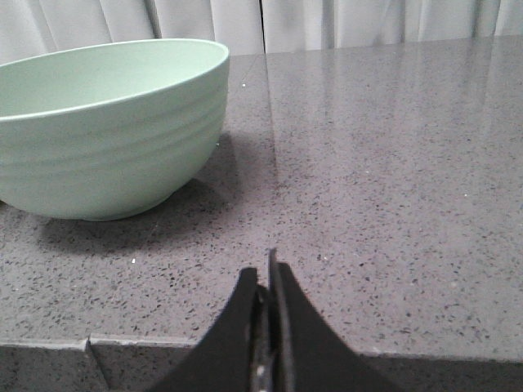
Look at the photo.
Operator: Tell me the gap between the fingertips and the bowl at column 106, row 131. No need to be exact.
Robot: 13 cm.
